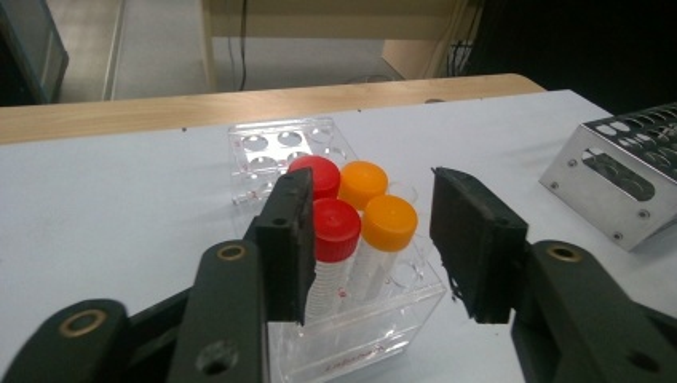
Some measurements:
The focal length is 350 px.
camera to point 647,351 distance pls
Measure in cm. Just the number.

4.8

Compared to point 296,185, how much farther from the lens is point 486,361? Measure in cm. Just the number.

12.4

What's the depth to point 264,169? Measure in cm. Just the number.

21.5

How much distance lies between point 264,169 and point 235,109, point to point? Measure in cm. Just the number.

23.8

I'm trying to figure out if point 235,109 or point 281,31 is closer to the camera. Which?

point 235,109

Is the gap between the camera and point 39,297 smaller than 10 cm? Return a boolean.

false

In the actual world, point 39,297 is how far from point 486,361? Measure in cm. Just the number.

27.8

